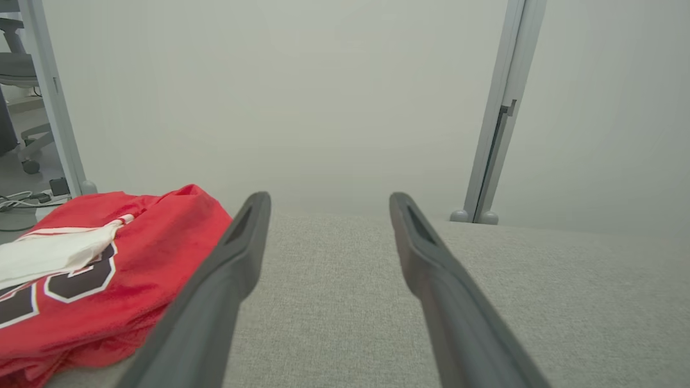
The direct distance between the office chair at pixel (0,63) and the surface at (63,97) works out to 107.4 centimeters.
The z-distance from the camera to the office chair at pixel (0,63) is 126.8 centimeters.
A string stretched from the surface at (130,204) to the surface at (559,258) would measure 47.3 centimeters.
